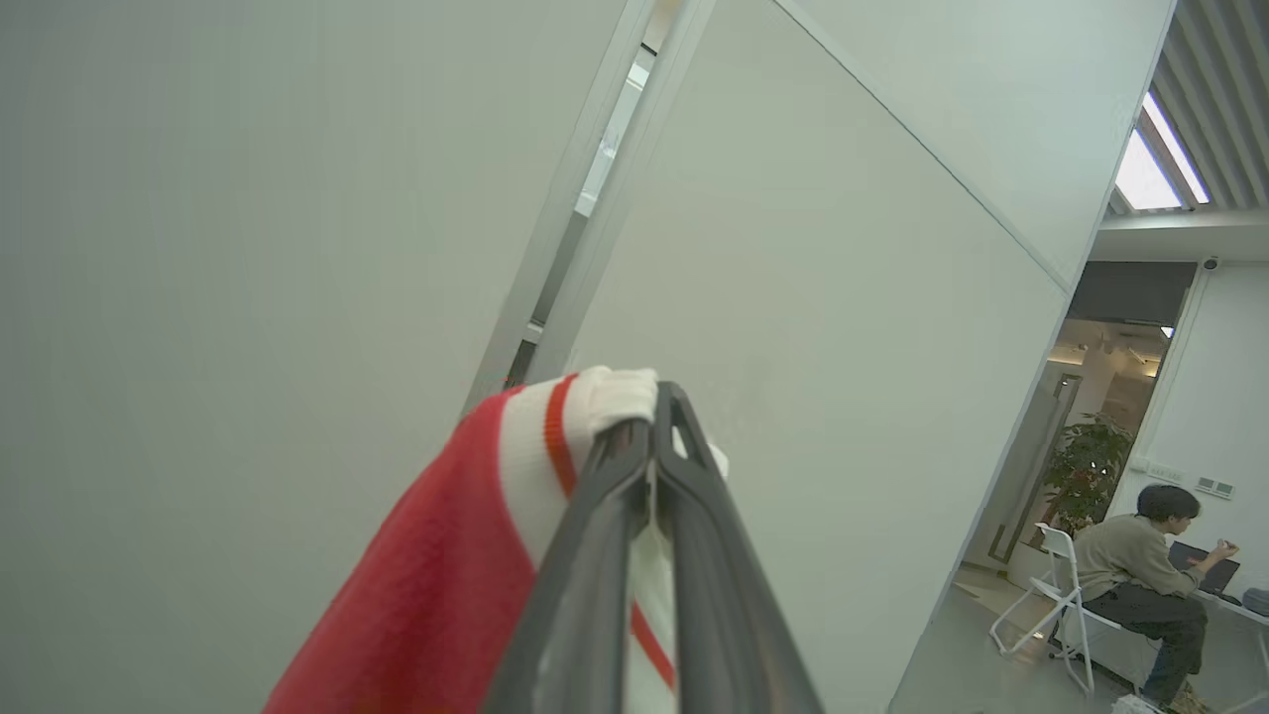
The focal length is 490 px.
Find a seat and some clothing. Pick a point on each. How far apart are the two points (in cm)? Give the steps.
Seat: pixel (1068, 596), depth ≈ 218.7 cm
Clothing: pixel (1121, 546), depth ≈ 211.6 cm
Gap across the image ≈ 32.0 cm
Depth gap = 218.7 − 211.6 = 7.1 cm
Total distance = √(gap across the image² + depth gap²) = √(32.0² + 7.1²) = 32.8 cm
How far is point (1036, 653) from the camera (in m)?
2.45
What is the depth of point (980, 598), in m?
3.07
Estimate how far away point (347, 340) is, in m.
0.48
